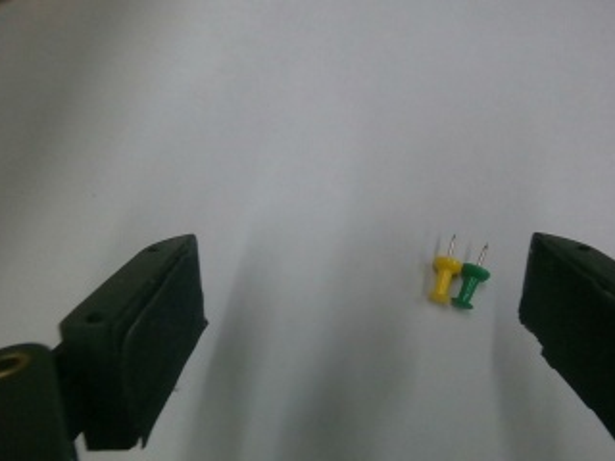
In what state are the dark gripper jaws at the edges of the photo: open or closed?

They are open.

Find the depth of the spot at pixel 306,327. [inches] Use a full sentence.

From where the picture was taken, the spot at pixel 306,327 is about 5.0 inches away.

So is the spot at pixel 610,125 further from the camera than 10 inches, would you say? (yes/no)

No.

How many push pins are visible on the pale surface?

There are two push pins on the surface.

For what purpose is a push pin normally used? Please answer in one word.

Fastening

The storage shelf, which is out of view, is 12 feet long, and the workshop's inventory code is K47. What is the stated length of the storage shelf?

The storage shelf is 12 feet long.

